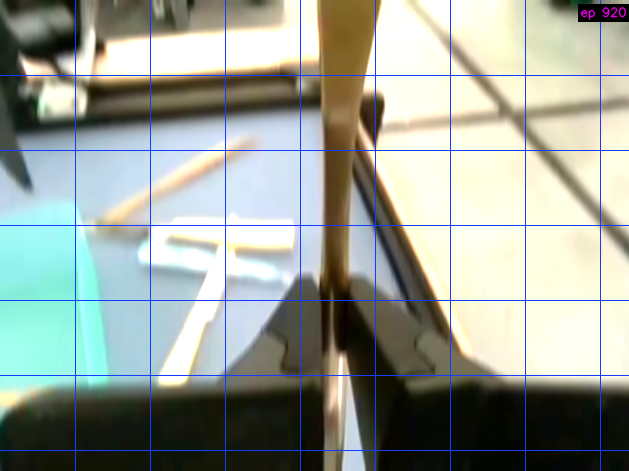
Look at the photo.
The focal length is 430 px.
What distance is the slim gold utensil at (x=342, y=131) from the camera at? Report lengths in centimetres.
Roughly 8.8 cm

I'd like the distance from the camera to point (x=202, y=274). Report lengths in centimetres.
Roughly 37.3 cm

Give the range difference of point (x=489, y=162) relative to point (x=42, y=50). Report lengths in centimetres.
Roughly 154.7 cm

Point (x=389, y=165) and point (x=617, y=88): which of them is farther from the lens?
Point (x=617, y=88)

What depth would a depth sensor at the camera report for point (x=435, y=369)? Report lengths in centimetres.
Roughly 6.4 cm

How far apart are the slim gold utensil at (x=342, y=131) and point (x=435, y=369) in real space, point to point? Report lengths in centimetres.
Roughly 5.0 cm

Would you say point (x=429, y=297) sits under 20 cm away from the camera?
No

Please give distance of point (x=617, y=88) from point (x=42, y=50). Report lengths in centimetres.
Roughly 272.9 cm

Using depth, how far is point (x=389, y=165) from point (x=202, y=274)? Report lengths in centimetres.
Roughly 146.9 cm

